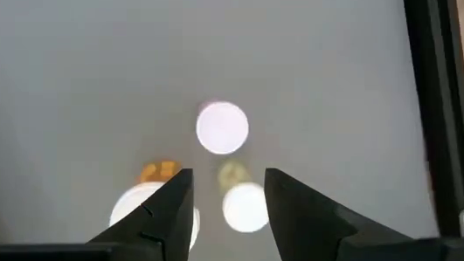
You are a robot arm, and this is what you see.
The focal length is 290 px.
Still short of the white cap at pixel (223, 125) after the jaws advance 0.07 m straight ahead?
no
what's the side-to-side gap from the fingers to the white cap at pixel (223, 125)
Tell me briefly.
0.004 m to the left to line up with the white cap at pixel (223, 125).
